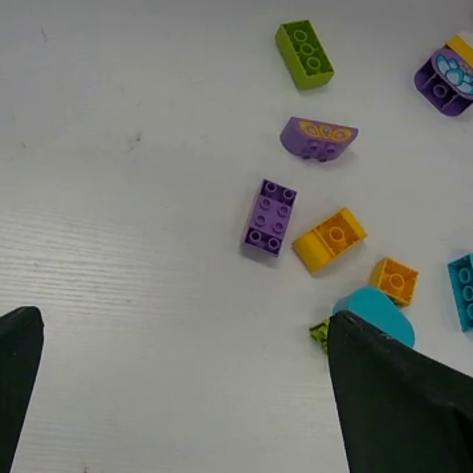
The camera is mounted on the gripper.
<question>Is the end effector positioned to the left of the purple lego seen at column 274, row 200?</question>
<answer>yep</answer>
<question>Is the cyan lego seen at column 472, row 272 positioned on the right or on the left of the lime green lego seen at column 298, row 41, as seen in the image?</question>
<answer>right</answer>
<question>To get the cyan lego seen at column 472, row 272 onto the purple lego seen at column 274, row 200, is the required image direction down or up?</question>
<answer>up</answer>
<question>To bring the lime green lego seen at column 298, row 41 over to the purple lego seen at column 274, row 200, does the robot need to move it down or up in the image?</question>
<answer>down</answer>
